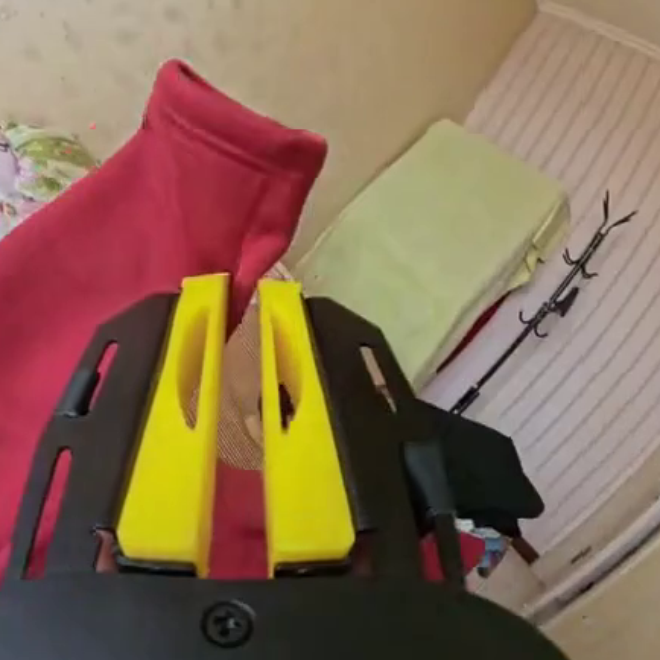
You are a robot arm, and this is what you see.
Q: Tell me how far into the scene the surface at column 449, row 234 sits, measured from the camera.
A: 220.3cm.
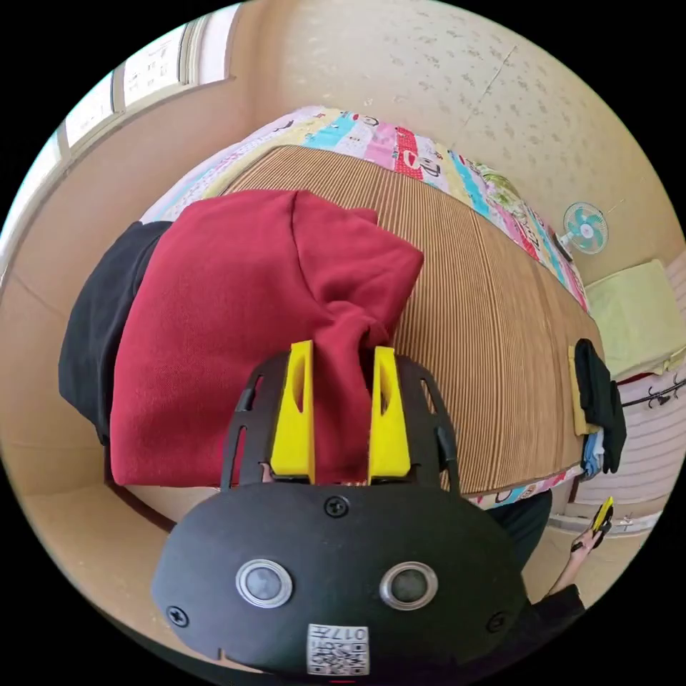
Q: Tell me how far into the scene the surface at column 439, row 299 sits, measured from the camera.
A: 35.9cm.
